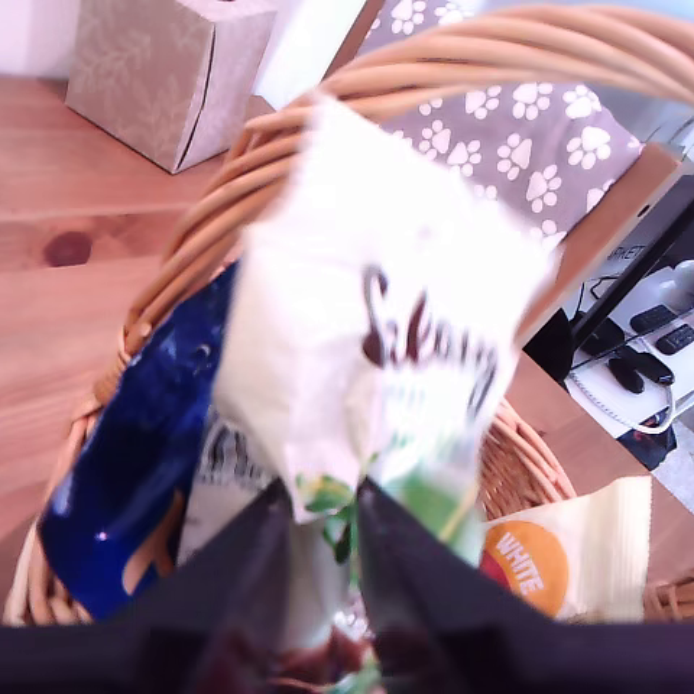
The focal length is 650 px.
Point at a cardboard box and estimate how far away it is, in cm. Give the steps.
Pixel: (165, 68)
Opposite edges: (73, 63), (250, 91)
Size in pixels = sqrt((250 - 73)^2 + (91 - 63)^2) = 179 px
Real size ≈ 13.9 cm
Depth = focal length * real size / size in pixels = 650 * 13.9 / 179 = 50.5 cm
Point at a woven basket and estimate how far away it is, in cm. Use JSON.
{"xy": [651, 54], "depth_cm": 12.1}
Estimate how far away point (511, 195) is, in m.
0.535
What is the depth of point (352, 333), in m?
0.112
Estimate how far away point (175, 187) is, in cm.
51.5
